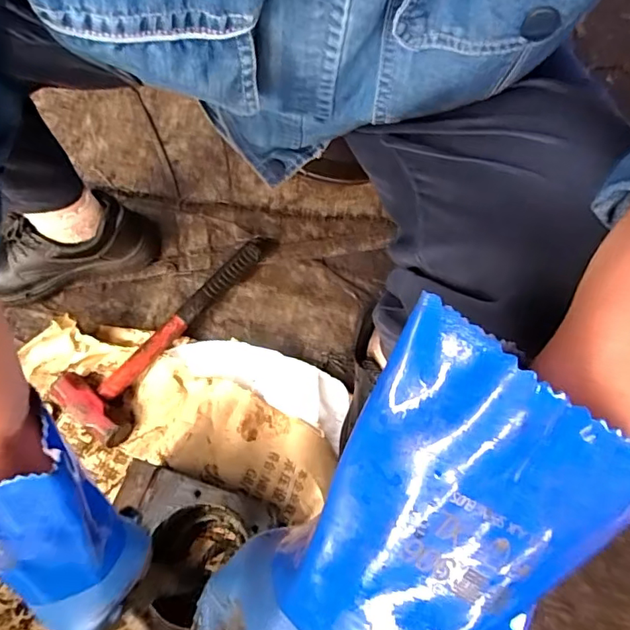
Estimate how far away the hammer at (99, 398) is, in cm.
68.1
